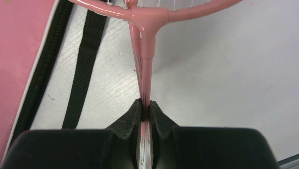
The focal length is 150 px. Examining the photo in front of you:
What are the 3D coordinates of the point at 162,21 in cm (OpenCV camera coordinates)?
(0.9, -4.1, 9.9)

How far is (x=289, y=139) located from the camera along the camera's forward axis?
0.24m

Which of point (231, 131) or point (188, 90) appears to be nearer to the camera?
point (231, 131)

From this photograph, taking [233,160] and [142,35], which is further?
[142,35]

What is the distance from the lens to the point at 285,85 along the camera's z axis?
19.4 centimetres

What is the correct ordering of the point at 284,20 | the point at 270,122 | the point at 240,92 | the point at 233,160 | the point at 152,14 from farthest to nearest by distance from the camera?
1. the point at 270,122
2. the point at 240,92
3. the point at 284,20
4. the point at 152,14
5. the point at 233,160

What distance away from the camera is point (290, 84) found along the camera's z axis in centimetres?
19.3

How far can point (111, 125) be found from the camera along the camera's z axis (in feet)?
0.28

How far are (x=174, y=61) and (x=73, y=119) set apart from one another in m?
0.15

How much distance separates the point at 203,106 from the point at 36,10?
8.44 inches

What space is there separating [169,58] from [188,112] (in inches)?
3.21

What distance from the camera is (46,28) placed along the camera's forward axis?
152mm

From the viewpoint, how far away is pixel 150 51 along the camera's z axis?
110mm

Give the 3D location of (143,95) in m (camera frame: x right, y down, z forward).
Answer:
(-0.004, 0.009, 0.130)

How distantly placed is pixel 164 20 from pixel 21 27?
0.15 m

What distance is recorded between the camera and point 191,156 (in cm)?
3.0

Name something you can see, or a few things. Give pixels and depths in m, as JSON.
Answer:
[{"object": "black strap", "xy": [83, 81], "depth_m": 0.180}, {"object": "throat", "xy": [148, 18], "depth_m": 0.097}]

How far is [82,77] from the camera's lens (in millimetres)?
178
